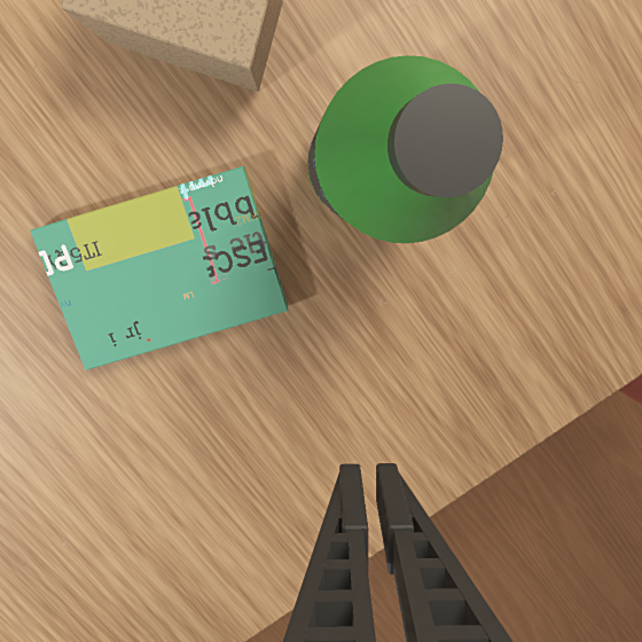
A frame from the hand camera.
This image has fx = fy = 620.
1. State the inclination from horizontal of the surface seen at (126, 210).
0 degrees.
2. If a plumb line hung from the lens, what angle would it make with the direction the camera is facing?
13 degrees.
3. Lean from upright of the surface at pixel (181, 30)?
90 degrees.
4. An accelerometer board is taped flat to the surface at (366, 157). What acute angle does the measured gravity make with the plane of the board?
27 degrees.
